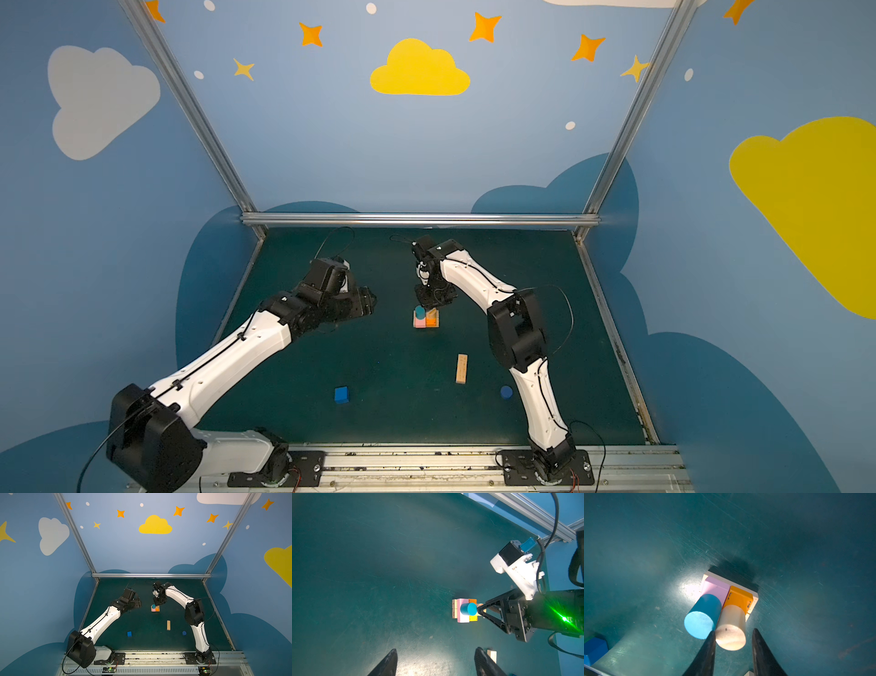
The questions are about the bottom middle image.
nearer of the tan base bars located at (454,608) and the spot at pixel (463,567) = The tan base bars located at (454,608)
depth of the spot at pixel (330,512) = 8.6 inches
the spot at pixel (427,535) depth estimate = 11.7 inches
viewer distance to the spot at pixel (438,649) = 10.5 inches
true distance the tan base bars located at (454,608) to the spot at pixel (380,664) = 9.1 inches
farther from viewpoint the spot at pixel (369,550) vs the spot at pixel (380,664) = The spot at pixel (369,550)
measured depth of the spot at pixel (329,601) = 7.8 inches
